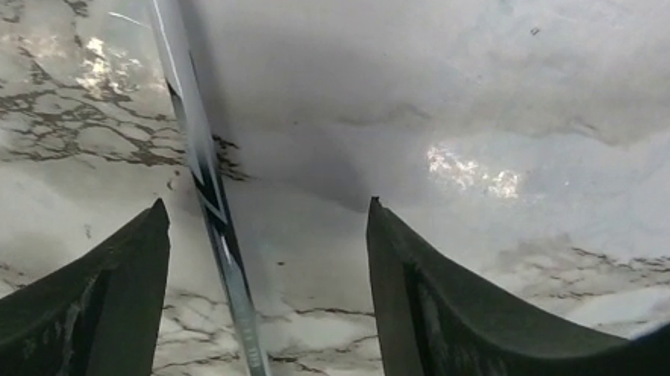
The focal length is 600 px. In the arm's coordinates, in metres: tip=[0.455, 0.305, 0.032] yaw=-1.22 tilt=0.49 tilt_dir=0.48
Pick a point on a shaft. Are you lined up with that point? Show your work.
Shaft: at (209, 206)
Where the gripper would land: (270, 200)
Offset right in the image ≈ -0.015 m
Offset up in the image ≈ 0.000 m
Image right, in the arm's axes = (cos(yaw), sin(yaw)) = (cos(-1.22), sin(-1.22)) = (0.344, -0.939)
Image up, in the arm's axes = (-sin(yaw), cos(yaw)) = (0.939, 0.344)
Move = offset right × image right + offset up × image up = -0.015 × (0.344, -0.939) + 0.000 × (0.939, 0.344) = (-0.005, 0.014) m
Goal = tip + move = (0.455, 0.305) + (-0.005, 0.014) = (0.450, 0.319) m
Distance to move = √((-0.005)² + 0.014²) = 0.015 m
Lined up (within 0.02 m)? 0.015 < 0.02, so yes
